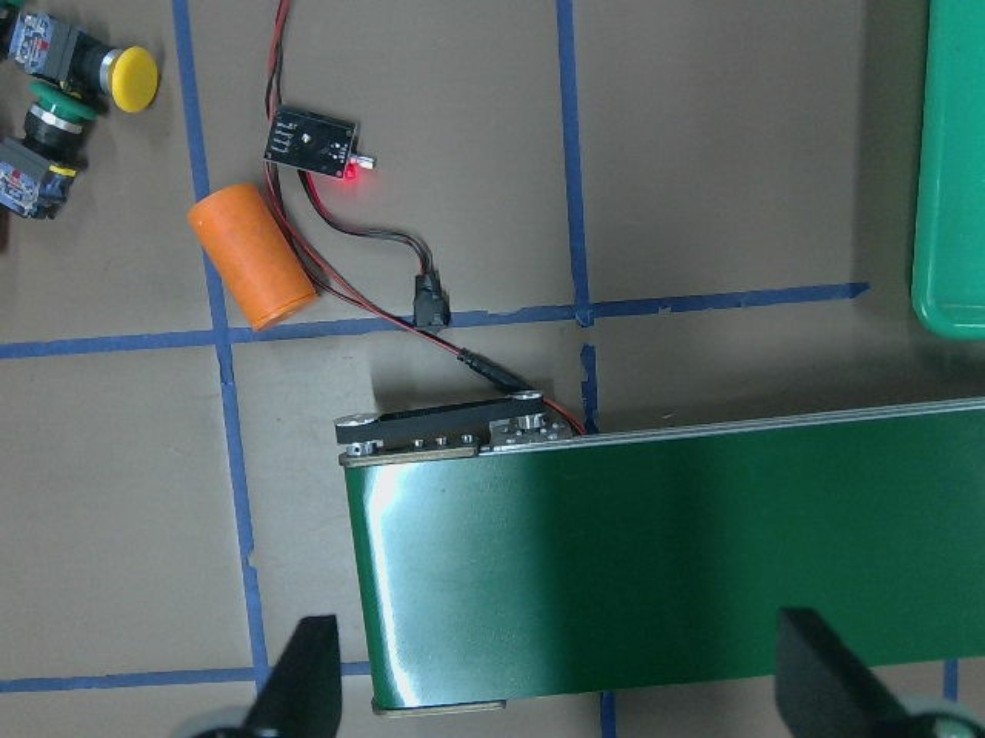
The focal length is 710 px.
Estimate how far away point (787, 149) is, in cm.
45.2
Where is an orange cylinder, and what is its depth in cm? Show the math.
Position in the image: (240, 237)
Opposite edges: (215, 192), (287, 315)
Apparent size = √((287 - 215)² + (315 - 192)²) = 143 px
Real size ≈ 8.4 cm
Distance = focal length × real size / apparent size = 710 × 8.4 / 143 = 41.7 cm
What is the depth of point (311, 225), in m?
0.465
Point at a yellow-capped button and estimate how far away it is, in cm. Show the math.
Position in the image: (134, 69)
Opposite edges: (133, 46), (133, 111)
Apparent size = 111 - 46 = 65 px
Real size ≈ 3.7 cm
Distance = focal length × real size / apparent size = 710 × 3.7 / 65 = 40.4 cm
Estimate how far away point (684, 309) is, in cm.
46.5
